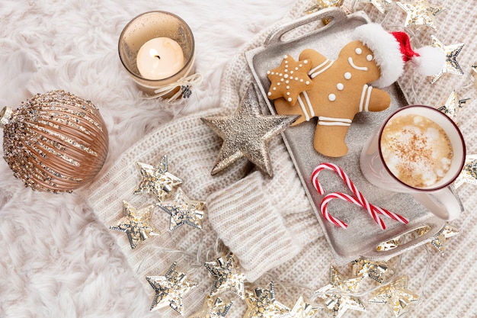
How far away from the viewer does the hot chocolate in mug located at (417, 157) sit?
47.8 centimeters.
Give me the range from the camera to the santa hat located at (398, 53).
50.4 centimeters.
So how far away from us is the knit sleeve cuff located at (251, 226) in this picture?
51.8 centimeters.
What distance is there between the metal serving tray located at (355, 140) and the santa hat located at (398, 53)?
9.5 centimeters.
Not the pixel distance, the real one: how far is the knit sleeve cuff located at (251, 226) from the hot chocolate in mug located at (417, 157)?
17.1 centimeters.
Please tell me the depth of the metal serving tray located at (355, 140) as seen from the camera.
53.5 centimeters.
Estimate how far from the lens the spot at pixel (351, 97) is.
51.5 centimeters.
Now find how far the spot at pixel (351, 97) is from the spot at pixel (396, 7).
13.0 centimeters.
